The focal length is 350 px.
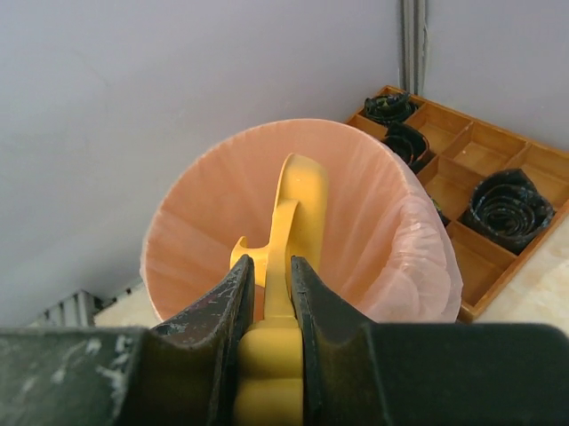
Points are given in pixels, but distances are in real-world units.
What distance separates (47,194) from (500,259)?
60.3 centimetres

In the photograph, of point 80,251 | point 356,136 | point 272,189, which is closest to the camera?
point 356,136

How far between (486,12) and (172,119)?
45.0 cm

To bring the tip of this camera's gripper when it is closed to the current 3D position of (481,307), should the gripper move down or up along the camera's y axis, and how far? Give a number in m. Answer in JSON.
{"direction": "down", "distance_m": 0.083}

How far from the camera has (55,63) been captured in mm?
384

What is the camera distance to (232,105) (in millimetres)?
521

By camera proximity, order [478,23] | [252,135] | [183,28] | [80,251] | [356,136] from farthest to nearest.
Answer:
[80,251] > [478,23] > [183,28] > [252,135] > [356,136]

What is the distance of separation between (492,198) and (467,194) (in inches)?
2.41

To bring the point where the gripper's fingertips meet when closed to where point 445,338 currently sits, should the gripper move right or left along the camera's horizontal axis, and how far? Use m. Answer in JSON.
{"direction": "right", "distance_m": 0.019}

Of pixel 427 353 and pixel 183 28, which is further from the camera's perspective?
pixel 183 28

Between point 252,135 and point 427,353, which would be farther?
point 252,135

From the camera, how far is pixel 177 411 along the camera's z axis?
0.096 feet

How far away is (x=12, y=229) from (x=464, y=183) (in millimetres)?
653

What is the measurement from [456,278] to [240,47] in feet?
1.284

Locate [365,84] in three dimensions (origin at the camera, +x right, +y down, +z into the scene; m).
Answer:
(0.145, -0.234, 0.619)

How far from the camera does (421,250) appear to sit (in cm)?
23.6

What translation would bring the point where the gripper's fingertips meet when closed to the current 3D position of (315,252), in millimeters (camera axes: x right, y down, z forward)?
(22, 2, 64)

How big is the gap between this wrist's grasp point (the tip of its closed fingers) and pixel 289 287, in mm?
44

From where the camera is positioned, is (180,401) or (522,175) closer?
(180,401)

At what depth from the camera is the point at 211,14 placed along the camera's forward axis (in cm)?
42.5

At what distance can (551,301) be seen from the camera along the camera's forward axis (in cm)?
41.2

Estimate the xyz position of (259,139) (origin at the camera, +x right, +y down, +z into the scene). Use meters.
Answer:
(-0.026, -0.078, 0.358)

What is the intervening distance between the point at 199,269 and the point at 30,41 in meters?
0.298

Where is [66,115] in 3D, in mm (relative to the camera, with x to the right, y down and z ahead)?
(-268, -123, 424)

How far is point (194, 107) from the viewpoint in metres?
0.496

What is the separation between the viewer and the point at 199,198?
360mm

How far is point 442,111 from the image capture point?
0.562m
